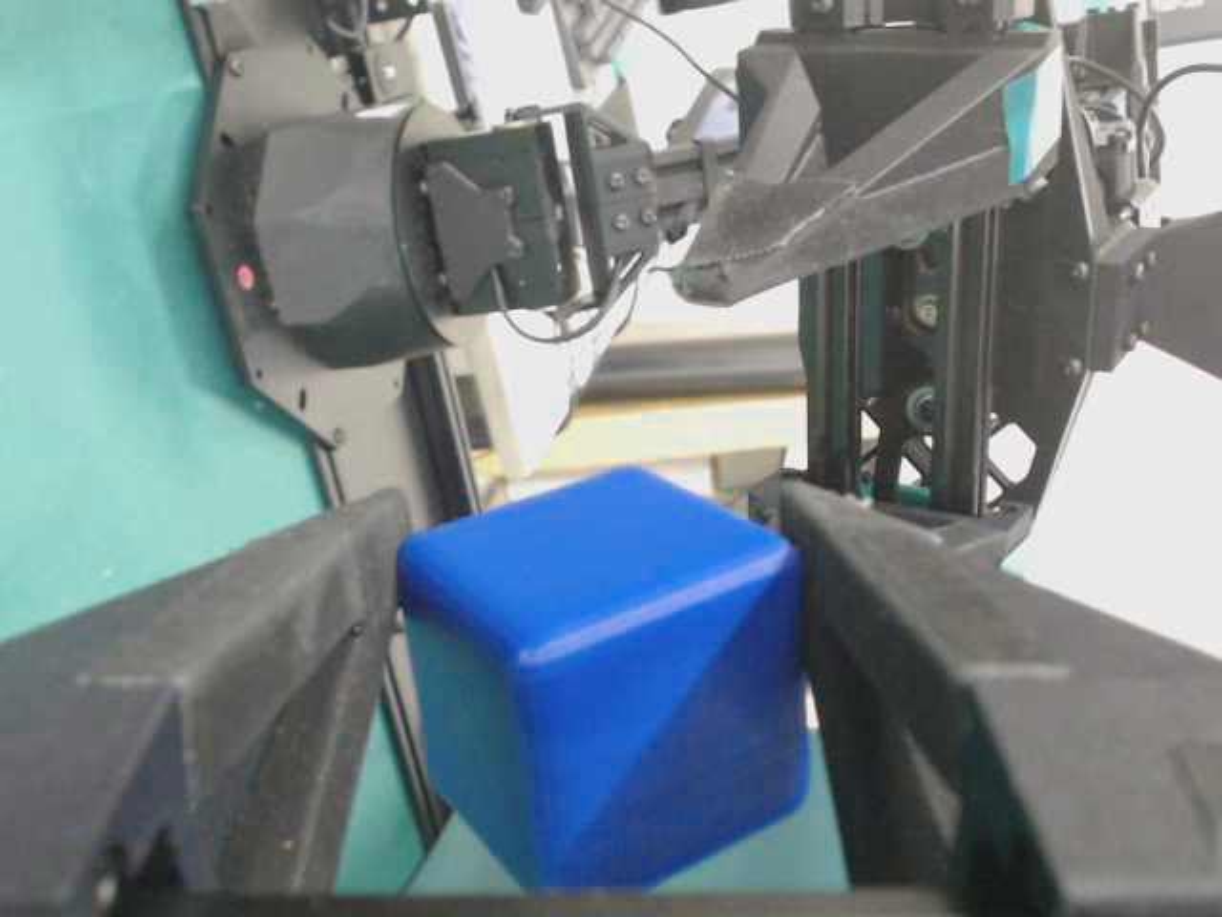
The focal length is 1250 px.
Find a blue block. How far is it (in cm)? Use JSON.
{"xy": [602, 669], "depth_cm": 13.0}
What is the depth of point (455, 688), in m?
0.14
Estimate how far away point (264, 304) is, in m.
0.57
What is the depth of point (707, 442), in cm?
206.2
